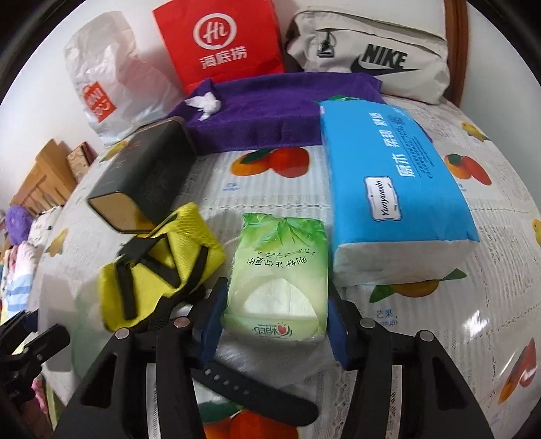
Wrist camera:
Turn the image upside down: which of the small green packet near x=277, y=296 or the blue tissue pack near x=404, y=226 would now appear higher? the small green packet
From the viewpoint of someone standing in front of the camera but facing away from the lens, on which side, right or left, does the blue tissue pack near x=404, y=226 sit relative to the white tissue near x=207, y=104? right
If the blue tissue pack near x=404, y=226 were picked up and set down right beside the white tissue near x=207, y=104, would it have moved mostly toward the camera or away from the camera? away from the camera
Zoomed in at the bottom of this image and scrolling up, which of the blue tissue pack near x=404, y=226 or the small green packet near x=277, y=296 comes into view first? the small green packet
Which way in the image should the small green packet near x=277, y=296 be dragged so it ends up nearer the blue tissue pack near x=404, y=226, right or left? right
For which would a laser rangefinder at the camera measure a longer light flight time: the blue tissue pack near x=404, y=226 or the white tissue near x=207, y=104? the white tissue
